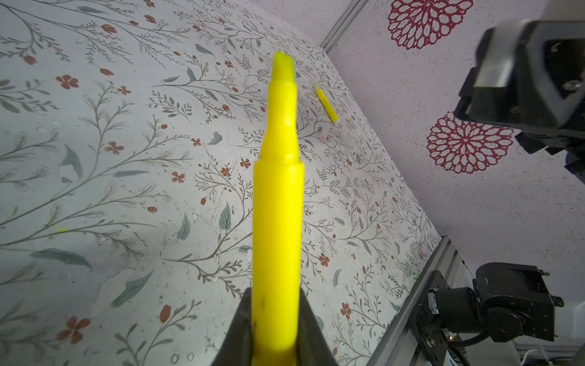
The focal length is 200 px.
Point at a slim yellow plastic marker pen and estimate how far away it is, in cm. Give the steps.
Location: (279, 168)
Endpoints: (253, 208), (301, 209)
Span in pixels = √((301 − 253)² + (209 − 208)²) = 48 px
True span ≈ 1.4 cm
Depth = focal length × true span / span in pixels = 200 × 1.4 / 48 = 5.8 cm
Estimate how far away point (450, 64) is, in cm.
55.9
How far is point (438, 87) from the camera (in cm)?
58.2
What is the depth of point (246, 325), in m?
0.065
